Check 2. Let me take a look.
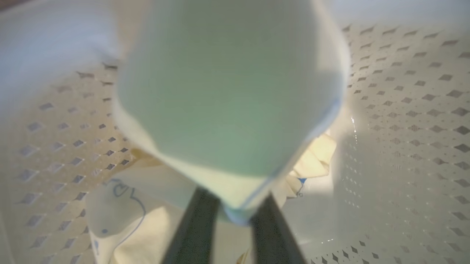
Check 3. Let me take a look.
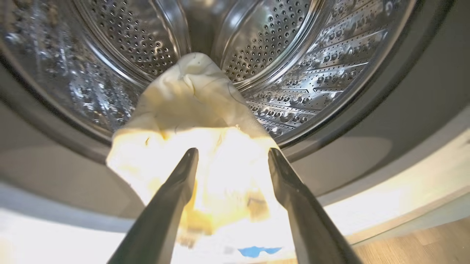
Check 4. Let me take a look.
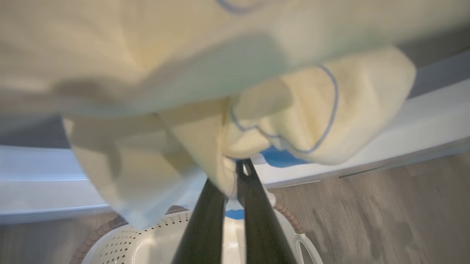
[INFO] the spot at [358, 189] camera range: 50.0 centimeters.
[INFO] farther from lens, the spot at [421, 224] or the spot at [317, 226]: The spot at [421, 224].
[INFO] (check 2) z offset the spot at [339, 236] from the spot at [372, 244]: 2.8 centimeters.
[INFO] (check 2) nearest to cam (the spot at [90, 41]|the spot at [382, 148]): The spot at [90, 41].
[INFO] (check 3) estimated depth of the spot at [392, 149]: 12.6 centimeters.
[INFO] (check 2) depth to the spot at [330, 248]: 17.8 centimeters.
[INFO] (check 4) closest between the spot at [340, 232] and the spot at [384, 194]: The spot at [340, 232].
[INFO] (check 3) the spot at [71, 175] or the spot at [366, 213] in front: The spot at [71, 175].
